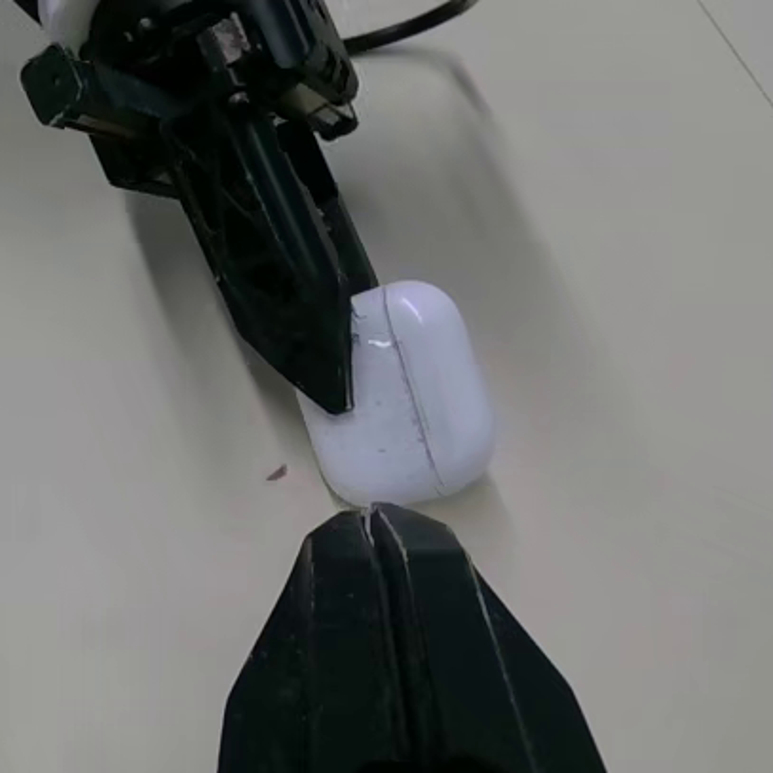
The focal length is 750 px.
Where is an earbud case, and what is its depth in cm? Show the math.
Position in the image: (418, 390)
Edges: (359, 295), (427, 500)
Apparent size = sqrt((427 - 359)^2 + (500 - 295)^2) = 216 px
Actual size ≈ 5.2 cm
Depth = focal length * actual size / apparent size = 750 * 5.2 / 216 = 18.1 cm
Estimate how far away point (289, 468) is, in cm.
19.3
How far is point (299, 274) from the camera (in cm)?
16.6
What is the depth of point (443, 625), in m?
0.068
